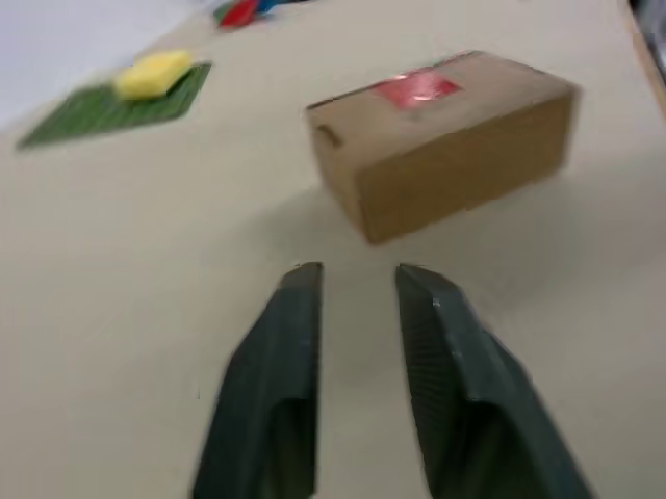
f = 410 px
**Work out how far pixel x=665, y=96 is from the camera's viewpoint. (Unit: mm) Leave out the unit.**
288

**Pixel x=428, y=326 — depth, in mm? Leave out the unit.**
73

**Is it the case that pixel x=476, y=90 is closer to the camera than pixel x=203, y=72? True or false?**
True

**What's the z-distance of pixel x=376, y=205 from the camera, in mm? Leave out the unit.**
219

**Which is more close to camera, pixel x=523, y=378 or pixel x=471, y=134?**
pixel x=523, y=378

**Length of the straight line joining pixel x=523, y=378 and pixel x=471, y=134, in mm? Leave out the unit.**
179

